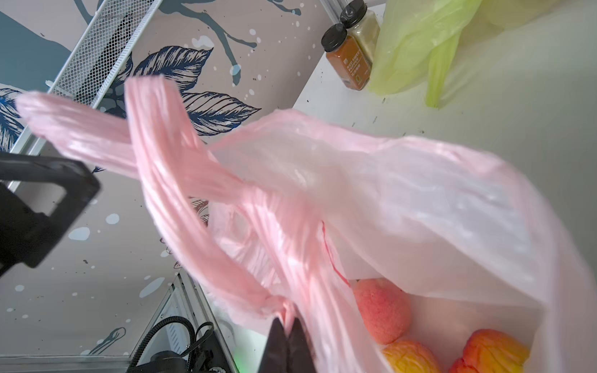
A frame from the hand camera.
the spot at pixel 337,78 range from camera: 534mm
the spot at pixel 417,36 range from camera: 289mm
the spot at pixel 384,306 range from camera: 255mm
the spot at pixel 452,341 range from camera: 246mm
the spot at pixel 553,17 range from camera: 321mm
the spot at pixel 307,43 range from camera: 648mm
